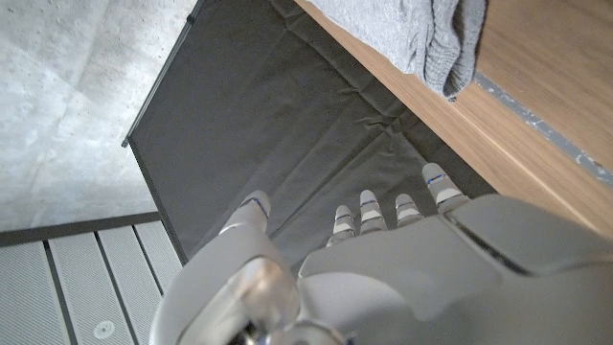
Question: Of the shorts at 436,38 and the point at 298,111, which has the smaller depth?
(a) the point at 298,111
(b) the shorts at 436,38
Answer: b

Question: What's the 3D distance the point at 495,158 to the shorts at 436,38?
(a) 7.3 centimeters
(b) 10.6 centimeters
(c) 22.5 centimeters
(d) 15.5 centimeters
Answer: c

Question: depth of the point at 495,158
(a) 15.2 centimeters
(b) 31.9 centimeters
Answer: b

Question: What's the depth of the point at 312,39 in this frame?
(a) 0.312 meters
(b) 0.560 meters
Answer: b

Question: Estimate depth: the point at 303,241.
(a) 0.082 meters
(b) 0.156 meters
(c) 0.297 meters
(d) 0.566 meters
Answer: d

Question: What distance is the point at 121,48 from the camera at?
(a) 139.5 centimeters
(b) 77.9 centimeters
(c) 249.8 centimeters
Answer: b

